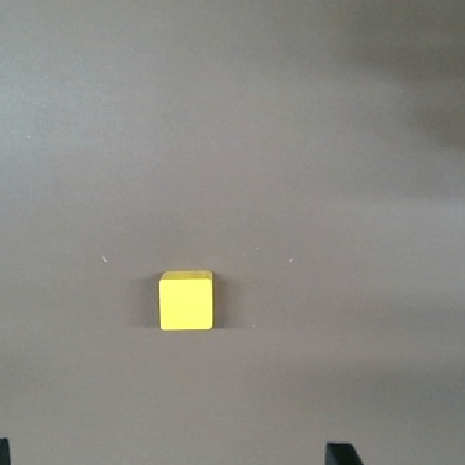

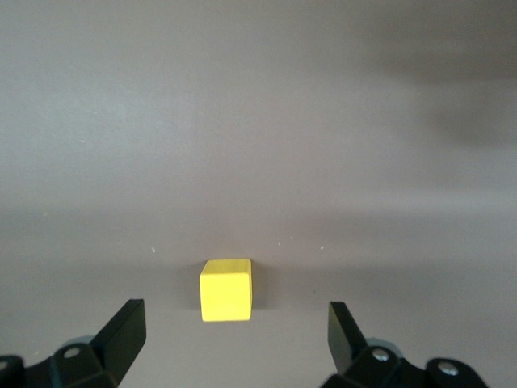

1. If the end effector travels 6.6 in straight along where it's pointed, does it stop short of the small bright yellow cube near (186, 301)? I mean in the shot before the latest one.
Yep
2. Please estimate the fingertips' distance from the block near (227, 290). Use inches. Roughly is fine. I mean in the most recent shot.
Roughly 6 in
